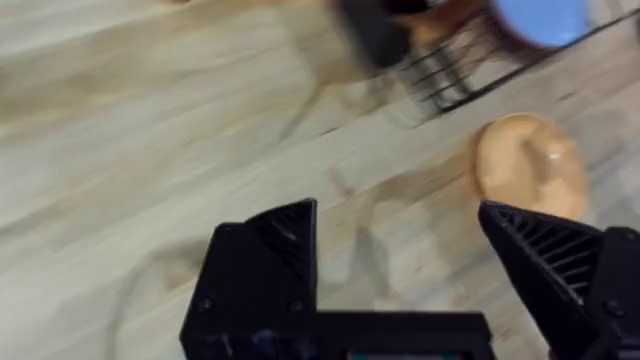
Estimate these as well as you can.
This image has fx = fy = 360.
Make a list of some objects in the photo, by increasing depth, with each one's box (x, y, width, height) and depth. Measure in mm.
1. orange plastic lid: [476, 114, 111, 105], 538 mm
2. black wire rack: [400, 0, 240, 114], 571 mm
3. blue plate: [493, 0, 96, 47], 584 mm

